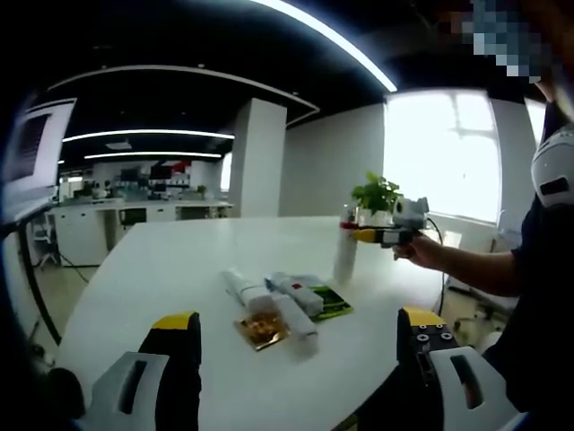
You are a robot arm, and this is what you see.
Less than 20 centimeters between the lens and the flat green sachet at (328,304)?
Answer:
No.
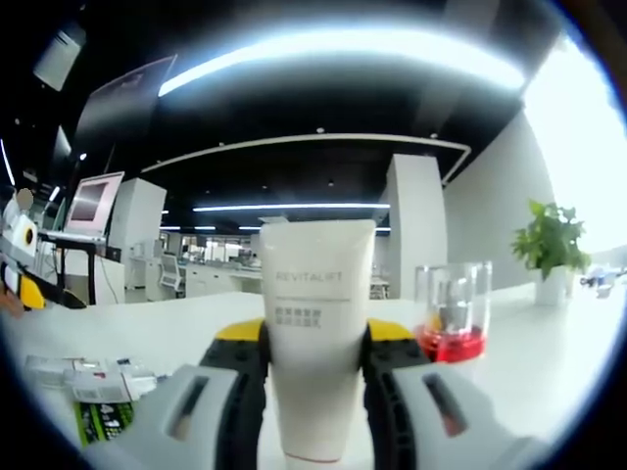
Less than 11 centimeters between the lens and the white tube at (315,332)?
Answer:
Yes.
